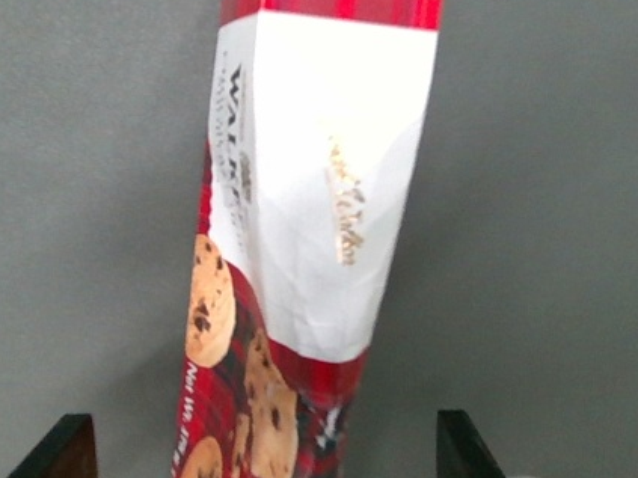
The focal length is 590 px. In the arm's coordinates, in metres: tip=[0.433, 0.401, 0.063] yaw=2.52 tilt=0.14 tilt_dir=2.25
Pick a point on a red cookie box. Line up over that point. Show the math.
Red cookie box: at (302, 248)
Spot straight below the gripper: (260, 413)
Error right in the picture: about 0.009 m
Error up in the picture: about 0.052 m
Picture right, in the arm's axes = (cos(yaw), sin(yaw)) = (cos(2.52), sin(2.52)) = (-0.813, 0.582)
Picture up, in the arm's axes = (-sin(yaw), cos(yaw)) = (-0.582, -0.813)
Move = error right * picture right + error up * picture up = 0.009 * (-0.813, 0.582) + 0.052 * (-0.582, -0.813) = (-0.038, -0.037) m
New position = tip + move = (0.433, 0.401) + (-0.038, -0.037) = (0.395, 0.364) m
Length of the move = sqrt((-0.038)^2 + (-0.037)^2) = 0.053 m
Lined up already (within 0.02 m)? 0.053 >= 0.02, so no
